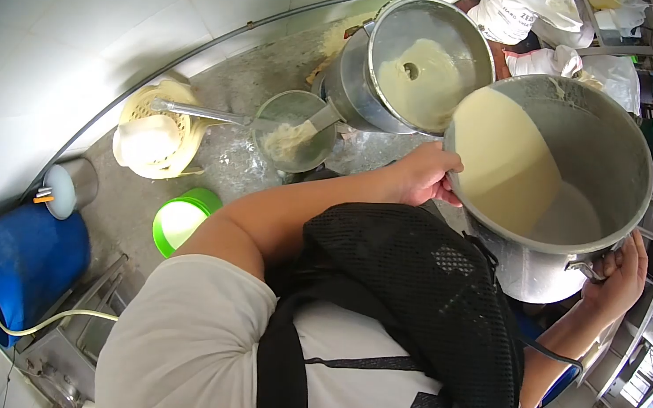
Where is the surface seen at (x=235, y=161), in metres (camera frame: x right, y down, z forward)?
(-0.445, -0.207, 1.269)

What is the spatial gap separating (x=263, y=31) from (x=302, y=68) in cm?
27.2

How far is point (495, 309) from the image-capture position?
149mm

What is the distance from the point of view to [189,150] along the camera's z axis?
31.83 inches

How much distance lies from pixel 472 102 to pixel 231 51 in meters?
1.128

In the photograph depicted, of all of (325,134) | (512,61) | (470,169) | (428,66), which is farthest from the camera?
(512,61)

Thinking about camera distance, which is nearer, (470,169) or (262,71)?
(470,169)

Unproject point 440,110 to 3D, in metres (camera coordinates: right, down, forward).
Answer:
(0.257, -0.214, 0.554)

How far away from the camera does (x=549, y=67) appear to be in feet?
3.190

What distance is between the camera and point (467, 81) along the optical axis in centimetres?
54.5

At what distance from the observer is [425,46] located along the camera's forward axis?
1.794 ft

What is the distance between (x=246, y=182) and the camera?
50.34 inches

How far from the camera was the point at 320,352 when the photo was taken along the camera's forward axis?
0.143m

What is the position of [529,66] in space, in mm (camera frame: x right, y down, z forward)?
(1142, -807, 1080)

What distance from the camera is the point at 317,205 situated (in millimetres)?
328

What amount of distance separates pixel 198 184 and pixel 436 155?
122.8 cm

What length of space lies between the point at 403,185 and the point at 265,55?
112.9cm

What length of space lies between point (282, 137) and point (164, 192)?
74.8 cm

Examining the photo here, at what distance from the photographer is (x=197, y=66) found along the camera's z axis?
3.530 ft

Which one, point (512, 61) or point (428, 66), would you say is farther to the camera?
point (512, 61)

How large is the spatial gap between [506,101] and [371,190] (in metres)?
0.363

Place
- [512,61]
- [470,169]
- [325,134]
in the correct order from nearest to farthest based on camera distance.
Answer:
[470,169]
[325,134]
[512,61]

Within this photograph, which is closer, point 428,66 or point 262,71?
point 428,66
